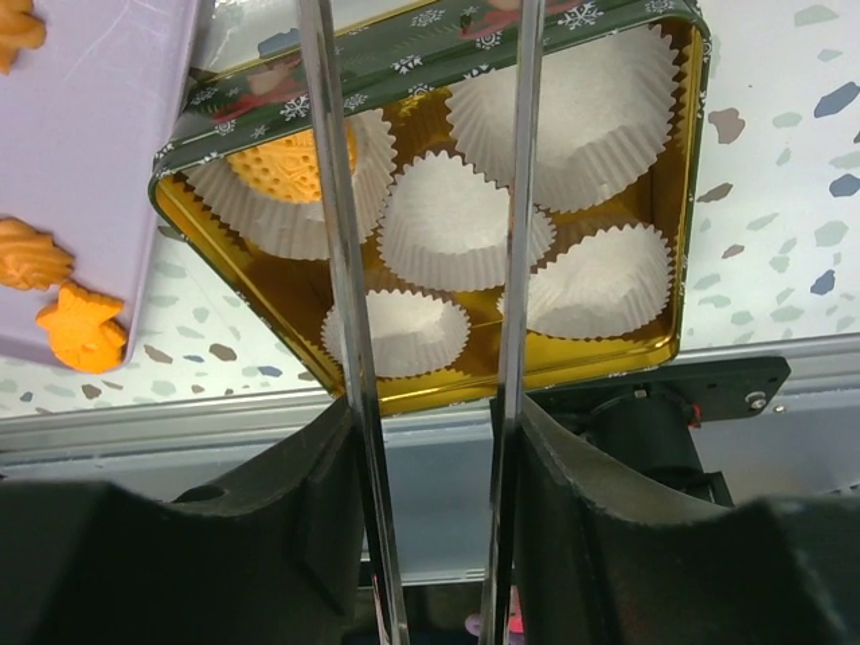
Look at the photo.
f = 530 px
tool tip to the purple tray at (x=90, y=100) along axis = 10.4 centimetres
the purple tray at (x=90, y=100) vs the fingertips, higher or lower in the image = Higher
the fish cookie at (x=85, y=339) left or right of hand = Left
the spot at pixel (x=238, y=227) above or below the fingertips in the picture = Above
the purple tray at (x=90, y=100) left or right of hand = Left
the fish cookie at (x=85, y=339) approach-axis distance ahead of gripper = 9.3 centimetres
